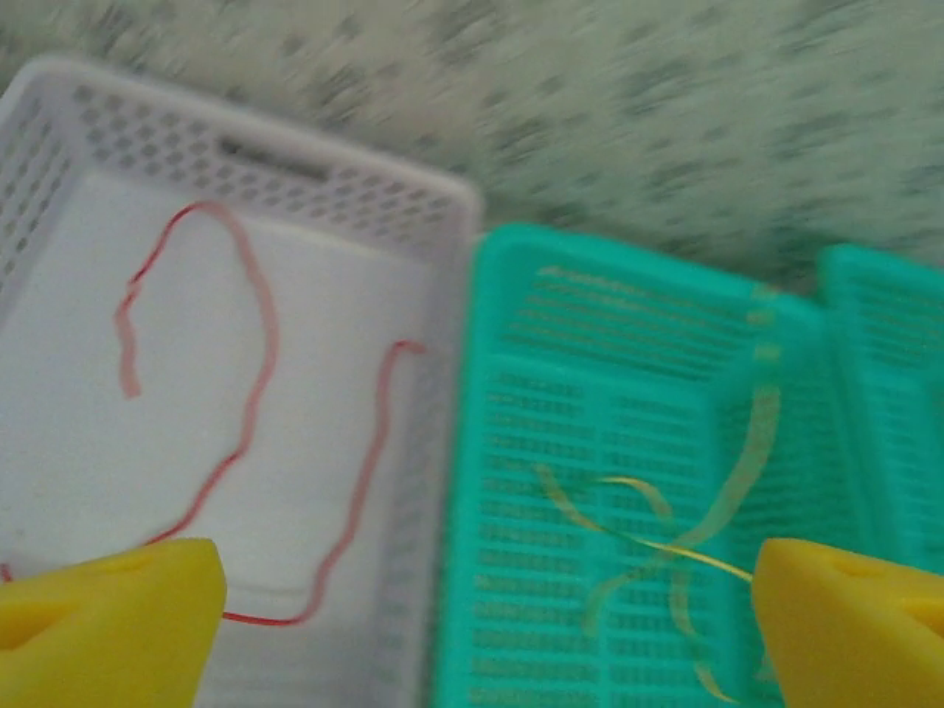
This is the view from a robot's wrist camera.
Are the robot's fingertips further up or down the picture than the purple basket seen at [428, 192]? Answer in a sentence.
The robot's fingertips are further down in the picture.

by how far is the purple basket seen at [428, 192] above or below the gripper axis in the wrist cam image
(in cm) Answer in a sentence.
The end-effector-frame vertical offset from the gripper line to the purple basket seen at [428, 192] comes out to 0.7 cm up.

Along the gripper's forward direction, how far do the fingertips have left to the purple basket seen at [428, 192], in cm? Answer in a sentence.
Only counting the approach direction, the purple basket seen at [428, 192] is forward of the fingertip plane by 30.6 cm.

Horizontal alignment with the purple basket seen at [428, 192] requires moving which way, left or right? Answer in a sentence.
In the photo, the purple basket seen at [428, 192] is found to the left of the gripper.

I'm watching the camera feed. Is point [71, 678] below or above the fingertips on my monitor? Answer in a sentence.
Point [71, 678] appears below the fingertips in the 2D image.

